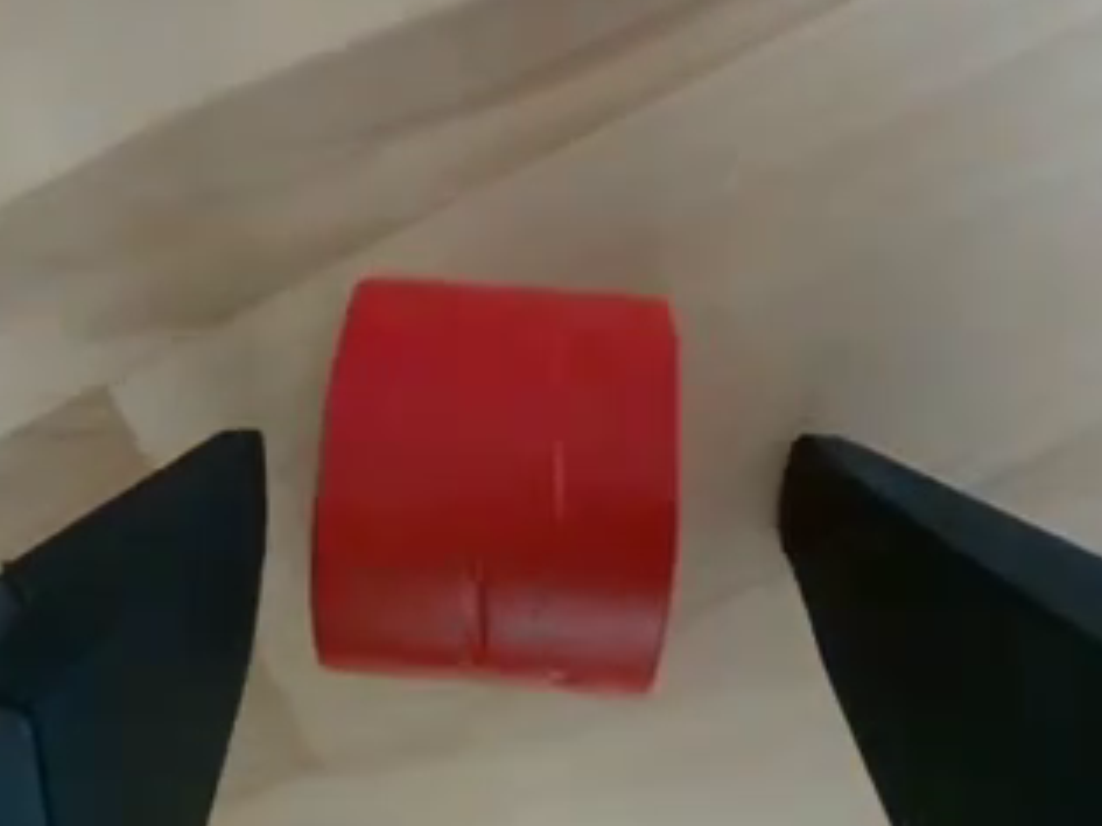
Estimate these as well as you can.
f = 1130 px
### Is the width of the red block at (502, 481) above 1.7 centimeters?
yes

